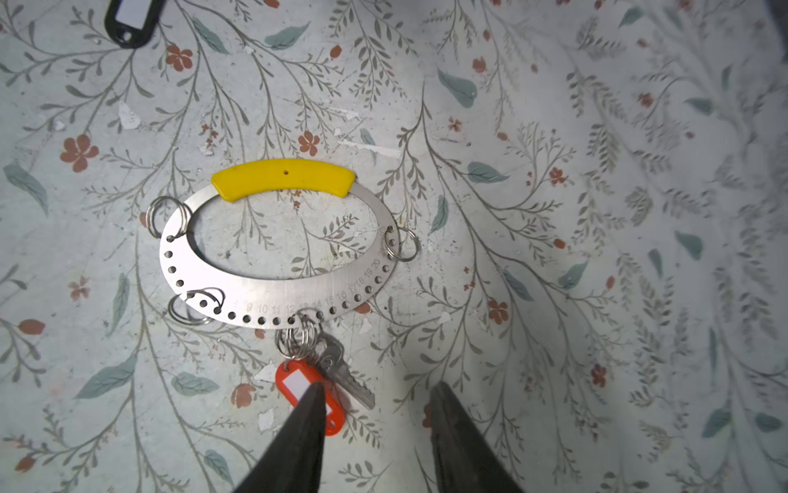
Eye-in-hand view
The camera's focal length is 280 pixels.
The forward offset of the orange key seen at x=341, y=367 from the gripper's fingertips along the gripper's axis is 0.055 m.
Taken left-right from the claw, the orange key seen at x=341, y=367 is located 0.021 m left.
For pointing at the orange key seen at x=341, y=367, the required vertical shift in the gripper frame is down.
